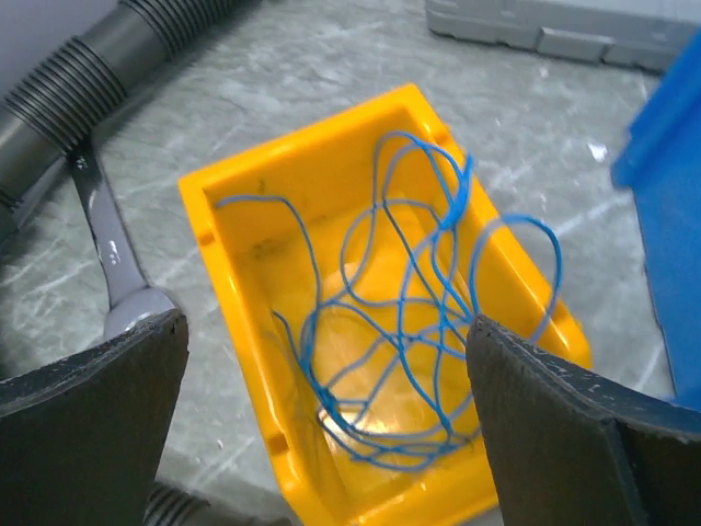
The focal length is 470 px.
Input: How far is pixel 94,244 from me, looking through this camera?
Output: The depth is 28.7 centimetres.
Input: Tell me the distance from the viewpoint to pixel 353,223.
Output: It's about 27.4 centimetres away.
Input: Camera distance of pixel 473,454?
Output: 19.6 centimetres from the camera.
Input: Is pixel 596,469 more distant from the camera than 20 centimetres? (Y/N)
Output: N
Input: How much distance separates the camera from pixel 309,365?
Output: About 24.6 centimetres from the camera.
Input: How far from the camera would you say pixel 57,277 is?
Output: Looks like 28.5 centimetres.
